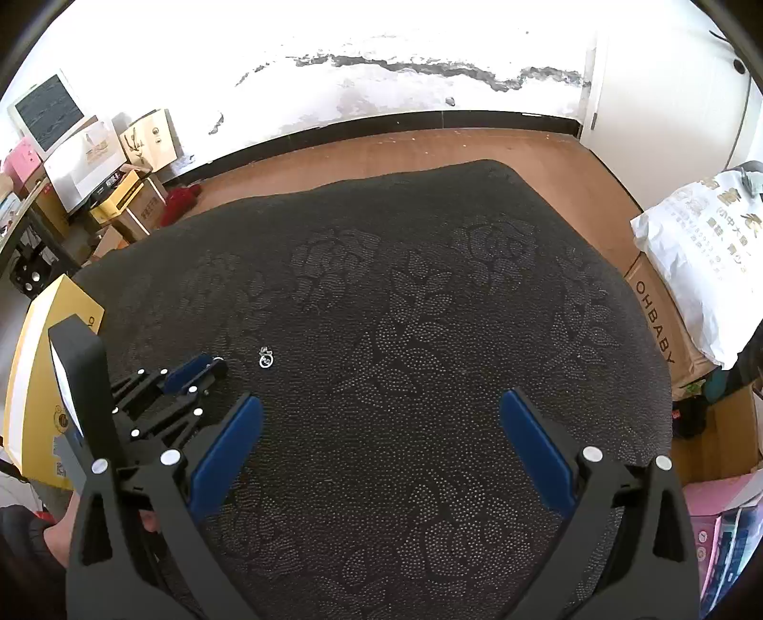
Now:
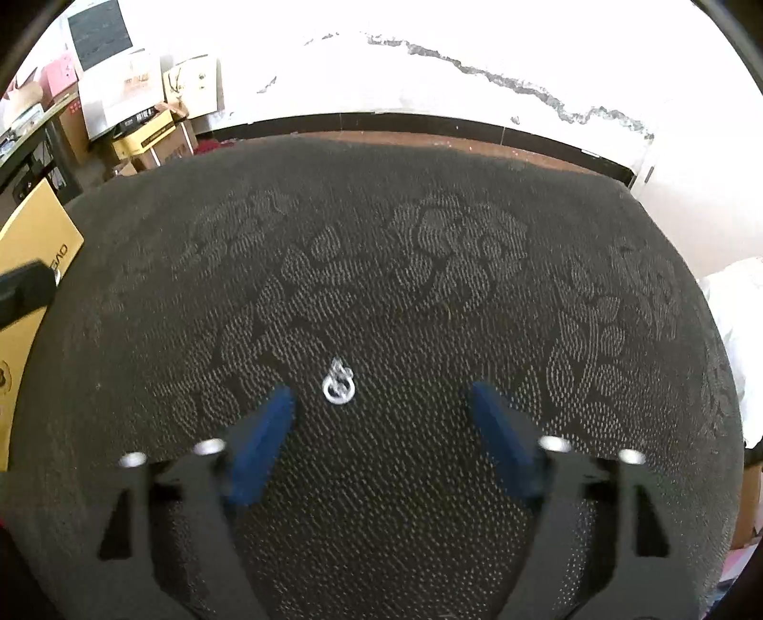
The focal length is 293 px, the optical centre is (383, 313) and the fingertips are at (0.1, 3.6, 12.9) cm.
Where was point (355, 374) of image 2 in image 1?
[273, 352]
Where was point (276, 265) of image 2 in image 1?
[232, 303]
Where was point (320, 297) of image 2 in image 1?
[255, 317]
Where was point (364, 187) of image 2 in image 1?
[277, 240]
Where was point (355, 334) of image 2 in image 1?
[272, 332]
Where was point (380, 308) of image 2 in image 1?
[283, 316]
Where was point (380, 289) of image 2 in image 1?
[283, 306]
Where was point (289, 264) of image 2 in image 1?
[239, 301]
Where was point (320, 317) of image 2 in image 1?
[256, 327]
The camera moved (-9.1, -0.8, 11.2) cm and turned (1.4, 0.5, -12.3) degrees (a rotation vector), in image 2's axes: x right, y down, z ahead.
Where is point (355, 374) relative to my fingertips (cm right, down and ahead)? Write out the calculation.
Same point in image 1: (273, 352)
Lens distortion: too large to triangulate
Depth ≈ 12.6 cm
Right of the camera = (x − centre x) × depth ÷ focal length = (355 − 383) × 12.6 ÷ 293 = -1.2 cm
Down from the camera = (y − centre y) × depth ÷ focal length = (374 − 313) × 12.6 ÷ 293 = 2.6 cm
Offset = (right, down, depth) − fingertips = (-1.2, 2.6, 12.6) − (0.1, 3.6, 12.9) = (-1.3, -1.0, -0.3) cm
Is that point where the fingertips would close? yes
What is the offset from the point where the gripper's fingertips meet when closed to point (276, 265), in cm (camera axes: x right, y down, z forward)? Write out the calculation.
Same point in image 1: (232, 303)
Lens distortion: too large to triangulate
Depth ≈ 16.3 cm
Right of the camera ≈ -6.3 cm
Down from the camera ≈ -2.8 cm
Offset = (right, down, depth) − fingertips = (-6.3, -2.8, 16.3) − (0.1, 3.6, 12.9) = (-6.4, -6.4, 3.4) cm
Is that point where the fingertips would close? no
